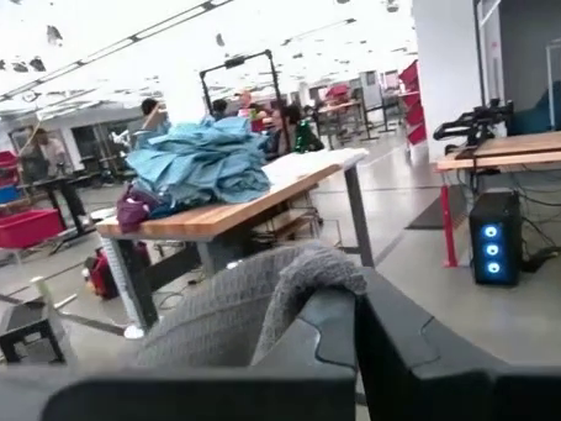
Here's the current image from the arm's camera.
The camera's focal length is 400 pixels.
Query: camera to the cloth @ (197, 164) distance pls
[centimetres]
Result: roughly 159.7 centimetres
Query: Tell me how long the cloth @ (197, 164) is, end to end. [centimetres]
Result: roughly 54.5 centimetres
